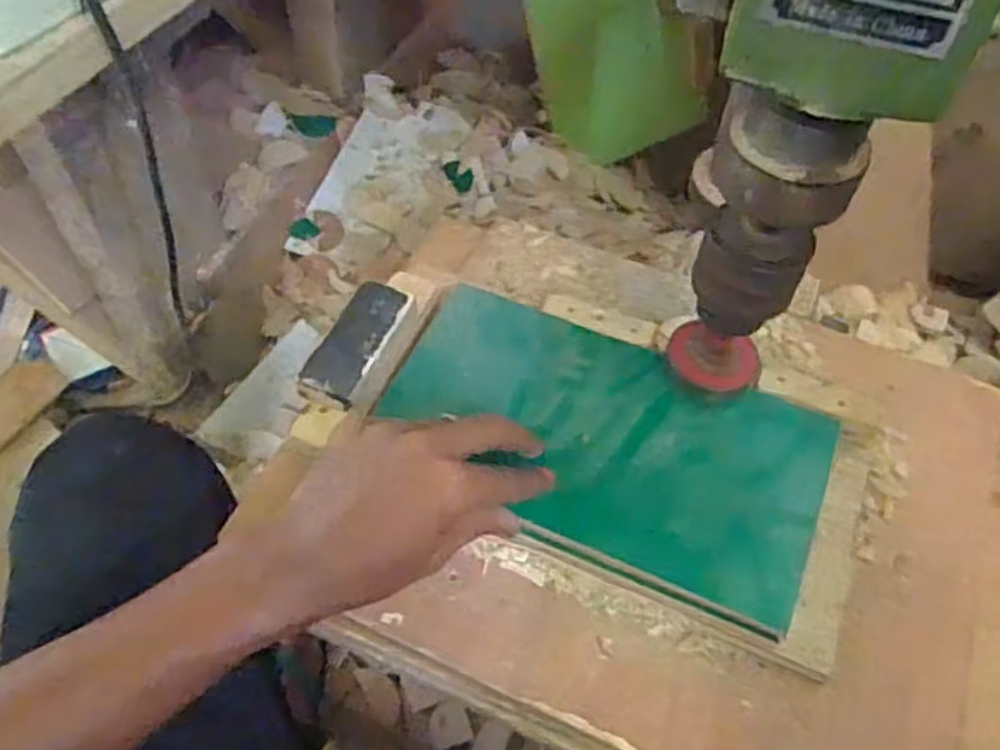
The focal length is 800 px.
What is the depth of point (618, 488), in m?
0.446
